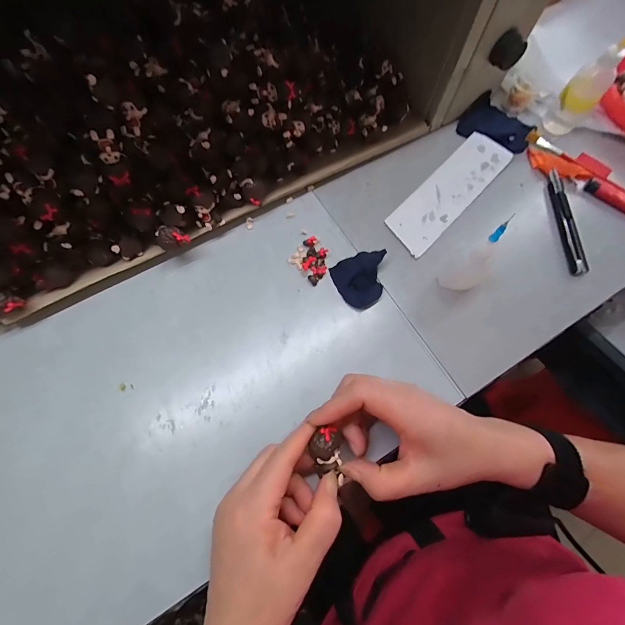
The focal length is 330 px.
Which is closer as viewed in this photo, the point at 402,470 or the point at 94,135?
the point at 402,470

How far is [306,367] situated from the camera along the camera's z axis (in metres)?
0.300

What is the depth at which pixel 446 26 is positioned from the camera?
324 mm

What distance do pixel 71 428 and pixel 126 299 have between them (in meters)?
0.120

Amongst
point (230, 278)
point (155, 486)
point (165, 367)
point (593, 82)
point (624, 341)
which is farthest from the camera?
point (624, 341)

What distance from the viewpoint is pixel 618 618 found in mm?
165

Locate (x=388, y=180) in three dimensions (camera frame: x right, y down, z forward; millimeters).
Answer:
(89, -154, 383)

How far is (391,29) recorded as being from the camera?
37.0 centimetres

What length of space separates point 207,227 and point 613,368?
0.547 metres

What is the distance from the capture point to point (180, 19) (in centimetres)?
29.9

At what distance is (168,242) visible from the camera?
0.300 meters

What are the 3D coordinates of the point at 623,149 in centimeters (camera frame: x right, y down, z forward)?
(40.3, -21.1, 42.5)

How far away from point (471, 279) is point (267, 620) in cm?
31.8

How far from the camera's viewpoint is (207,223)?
321mm

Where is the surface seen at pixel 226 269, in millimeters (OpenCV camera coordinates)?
(-87, -44, 332)

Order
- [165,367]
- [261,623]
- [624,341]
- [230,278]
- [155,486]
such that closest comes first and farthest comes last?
[261,623] → [155,486] → [165,367] → [230,278] → [624,341]

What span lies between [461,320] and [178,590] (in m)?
0.325

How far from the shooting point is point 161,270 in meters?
0.329

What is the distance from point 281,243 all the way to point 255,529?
0.823 feet

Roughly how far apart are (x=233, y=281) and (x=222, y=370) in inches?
3.54

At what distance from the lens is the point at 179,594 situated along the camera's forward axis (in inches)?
9.42

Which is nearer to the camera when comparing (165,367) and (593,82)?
(165,367)

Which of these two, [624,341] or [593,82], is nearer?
[593,82]
